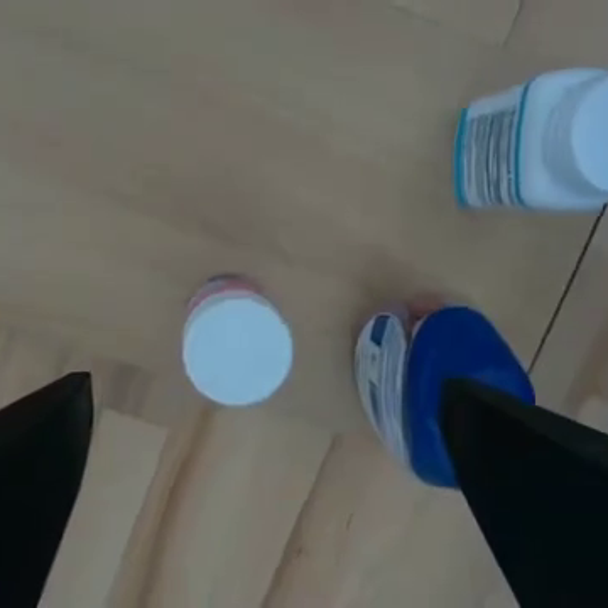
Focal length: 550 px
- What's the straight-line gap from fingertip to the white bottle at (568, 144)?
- 5.6 in
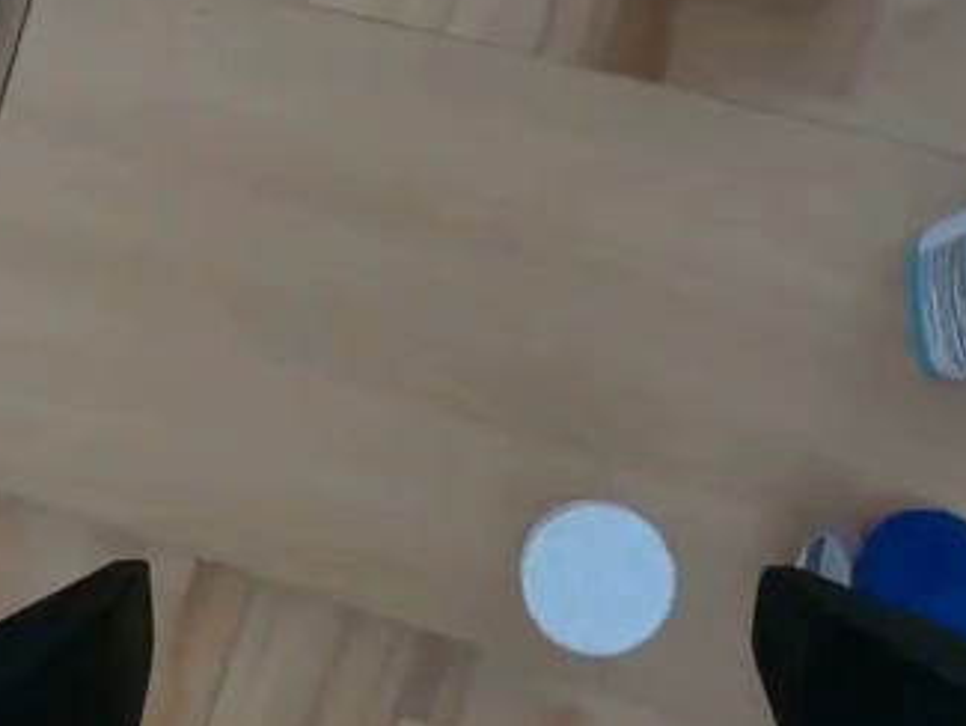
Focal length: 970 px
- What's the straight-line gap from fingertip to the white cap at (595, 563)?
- 5.4 in
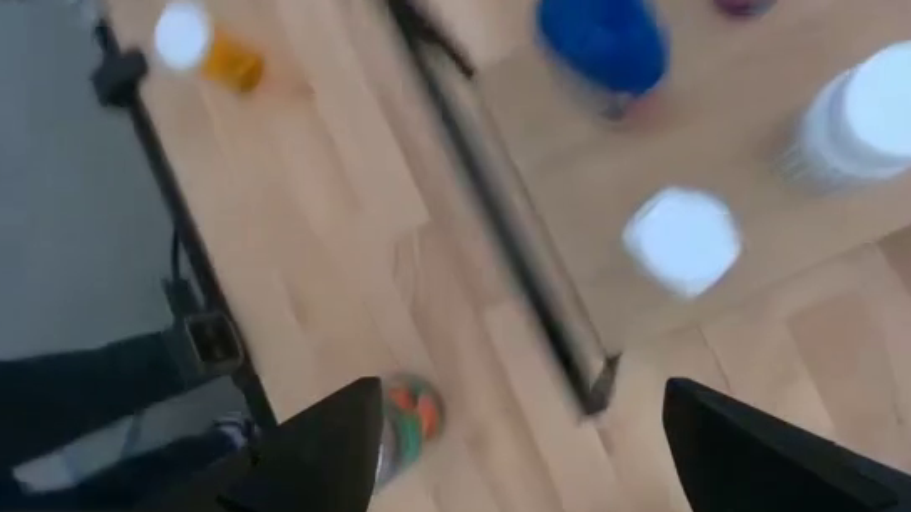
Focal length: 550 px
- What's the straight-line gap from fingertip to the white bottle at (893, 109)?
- 7.8 in
